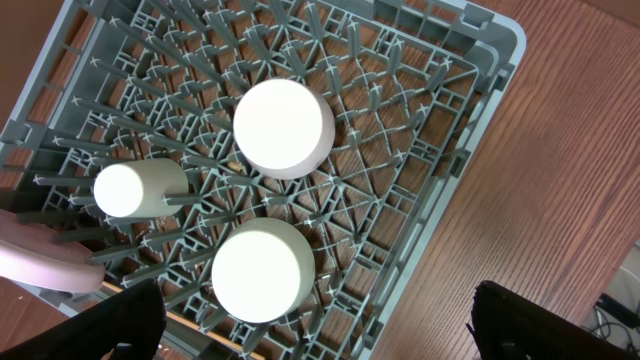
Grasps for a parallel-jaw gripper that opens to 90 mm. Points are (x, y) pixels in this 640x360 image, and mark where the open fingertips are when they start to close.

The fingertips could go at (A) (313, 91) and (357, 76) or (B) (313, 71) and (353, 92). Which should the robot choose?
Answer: B

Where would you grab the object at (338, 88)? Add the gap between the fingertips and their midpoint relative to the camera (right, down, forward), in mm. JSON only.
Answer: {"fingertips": [[328, 58], [339, 102]], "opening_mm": 57, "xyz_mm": [21, -120, 396]}

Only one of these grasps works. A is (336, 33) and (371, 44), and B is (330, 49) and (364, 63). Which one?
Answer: A

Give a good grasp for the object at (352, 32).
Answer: [[330, 35], [377, 42]]

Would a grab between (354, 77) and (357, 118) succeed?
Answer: No

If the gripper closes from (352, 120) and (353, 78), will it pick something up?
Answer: No

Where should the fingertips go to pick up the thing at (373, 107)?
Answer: [[361, 96], [388, 98]]

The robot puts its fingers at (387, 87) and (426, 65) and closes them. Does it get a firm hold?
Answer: No

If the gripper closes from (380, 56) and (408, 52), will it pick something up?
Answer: Yes

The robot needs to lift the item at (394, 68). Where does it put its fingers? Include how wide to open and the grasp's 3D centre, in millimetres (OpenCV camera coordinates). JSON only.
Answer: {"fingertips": [[388, 33], [397, 80]], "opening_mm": 58, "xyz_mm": [90, -144, 383]}

